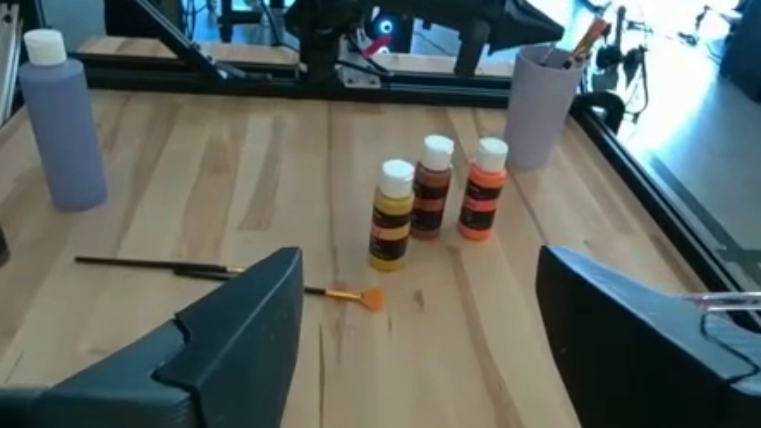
Q1. What's the actual width across the purple cup near column 545, row 83? Answer in inches. Just the number.
A1. 2.6

Q2. Depth of the orange bottle near column 488, row 169 from the viewer? Answer in inches. Just the number.
A2. 19.8

Q3. If you measured the purple cup near column 545, row 83 with a tape, what would you get along its longest side? Answer in inches. Just the number.
A3. 5.5

Q4. The purple bottle near column 52, row 73 length? Answer in inches. Just the number.
A4. 6.6

Q5. Please compare the purple cup near column 545, row 83 and the purple bottle near column 52, row 73 and say which is nearer to the camera.
A5. purple bottle

